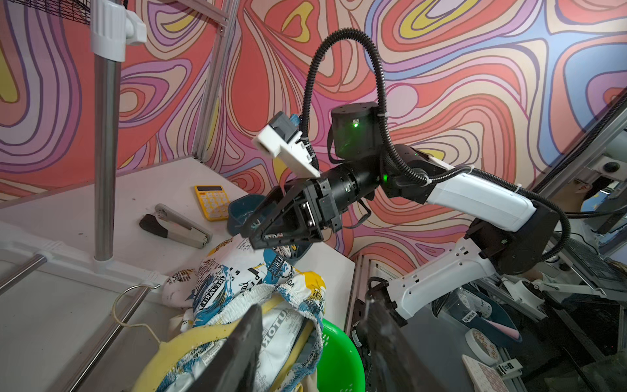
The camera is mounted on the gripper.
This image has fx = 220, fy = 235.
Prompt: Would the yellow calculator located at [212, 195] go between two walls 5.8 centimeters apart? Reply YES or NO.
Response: NO

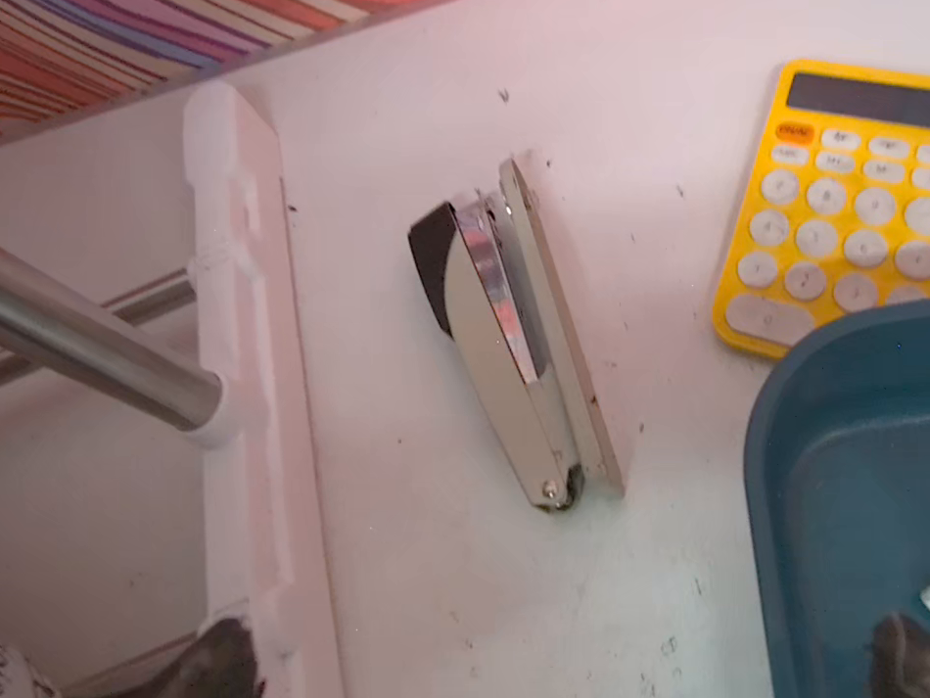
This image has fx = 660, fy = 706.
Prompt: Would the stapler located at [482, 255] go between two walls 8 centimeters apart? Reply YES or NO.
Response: YES

